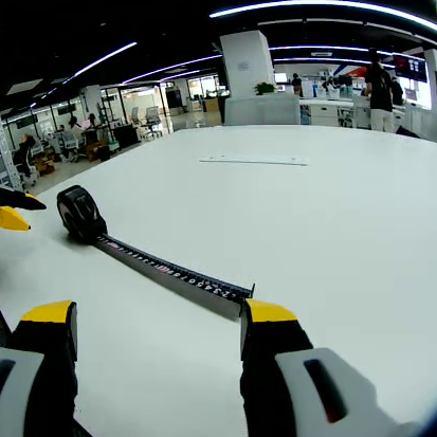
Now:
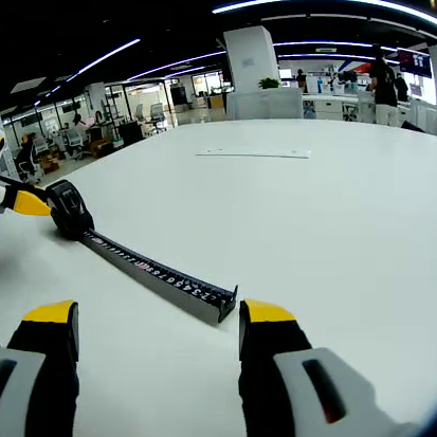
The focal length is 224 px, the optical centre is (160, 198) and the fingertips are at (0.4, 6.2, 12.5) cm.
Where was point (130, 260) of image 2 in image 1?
[150, 264]
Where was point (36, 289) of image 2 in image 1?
[49, 292]
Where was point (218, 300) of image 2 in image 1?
[238, 297]
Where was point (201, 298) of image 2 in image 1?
[222, 296]
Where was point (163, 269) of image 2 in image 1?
[183, 271]
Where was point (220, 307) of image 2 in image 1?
[241, 303]
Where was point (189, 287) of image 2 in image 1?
[210, 286]
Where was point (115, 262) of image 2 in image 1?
[134, 266]
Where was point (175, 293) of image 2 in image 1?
[195, 292]
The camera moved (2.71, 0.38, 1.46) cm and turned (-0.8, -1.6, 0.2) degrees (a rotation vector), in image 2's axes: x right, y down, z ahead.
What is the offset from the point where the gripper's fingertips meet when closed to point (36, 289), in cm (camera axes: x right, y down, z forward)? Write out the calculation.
In image 1: (49, 292)
Lens distortion: too large to triangulate
Estimated depth ≈ 23.1 cm
Right of the camera ≈ -15.3 cm
Down from the camera ≈ 11.3 cm
From the fingertips = (right, down, depth) - fingertips = (-15.3, 11.3, 23.1) - (0.4, 6.2, 12.5) = (-15.7, 5.1, 10.6) cm
Is that point where the fingertips would close? no
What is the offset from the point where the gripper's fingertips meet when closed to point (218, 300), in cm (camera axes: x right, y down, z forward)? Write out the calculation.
In image 1: (238, 297)
Lens distortion: too large to triangulate
Estimated depth ≈ 15.8 cm
Right of the camera ≈ 4.6 cm
Down from the camera ≈ 8.0 cm
From the fingertips = (right, down, depth) - fingertips = (4.6, 8.0, 15.8) - (0.4, 6.2, 12.5) = (4.2, 1.8, 3.3) cm
Is that point where the fingertips would close? no
